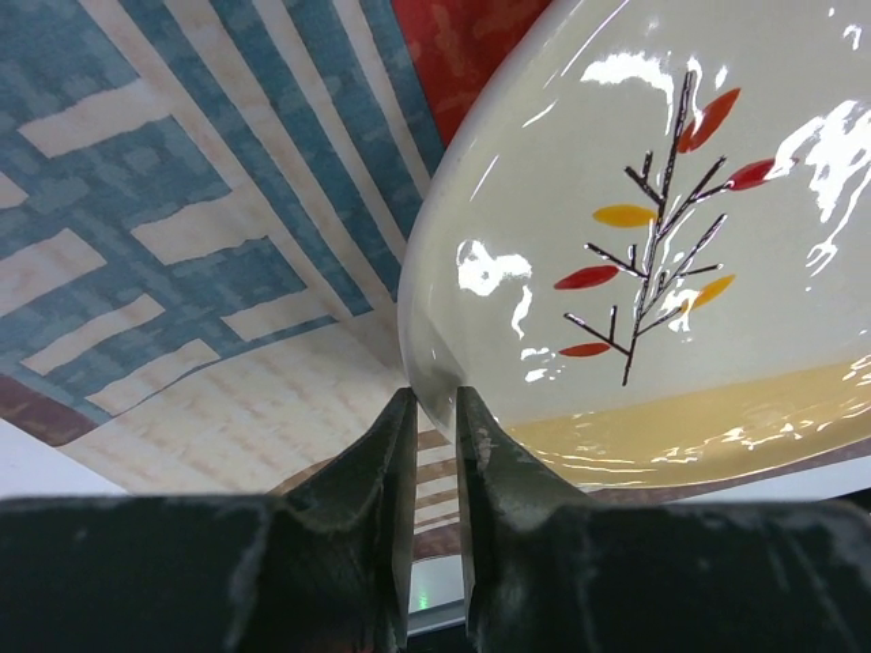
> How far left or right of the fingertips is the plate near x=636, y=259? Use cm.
right by 4.8
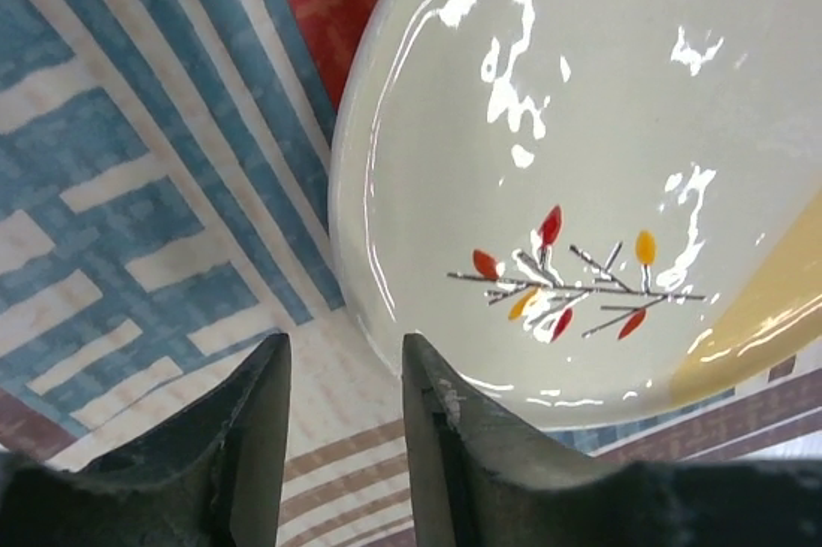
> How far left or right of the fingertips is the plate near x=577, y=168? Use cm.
right by 6.0
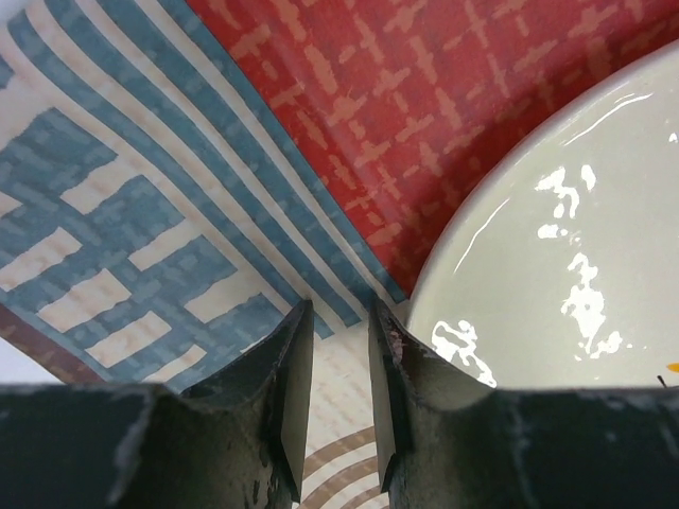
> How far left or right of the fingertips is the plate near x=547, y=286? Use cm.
right by 7.1
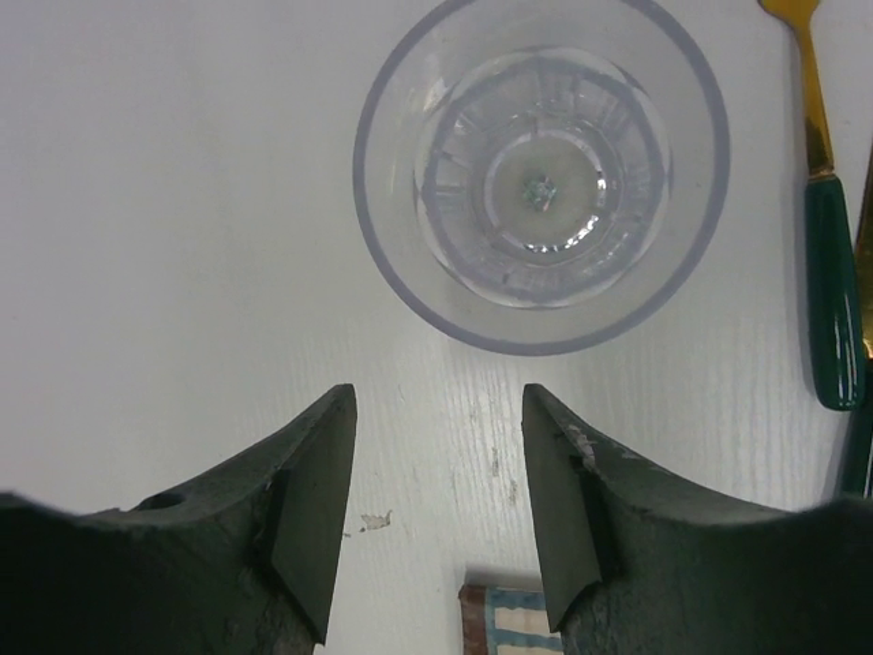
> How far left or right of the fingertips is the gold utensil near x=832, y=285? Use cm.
right by 13.7
